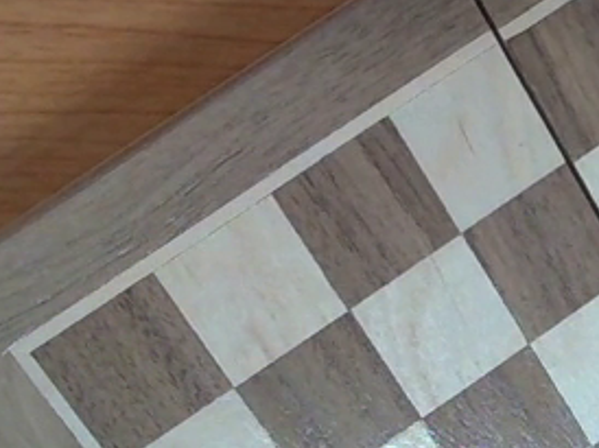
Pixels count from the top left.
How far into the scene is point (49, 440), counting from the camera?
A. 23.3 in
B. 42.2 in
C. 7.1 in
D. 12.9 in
C. 7.1 in
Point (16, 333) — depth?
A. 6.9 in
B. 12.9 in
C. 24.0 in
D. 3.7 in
A. 6.9 in
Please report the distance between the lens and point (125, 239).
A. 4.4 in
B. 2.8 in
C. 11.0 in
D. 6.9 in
D. 6.9 in
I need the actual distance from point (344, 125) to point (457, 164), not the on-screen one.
1.0 in
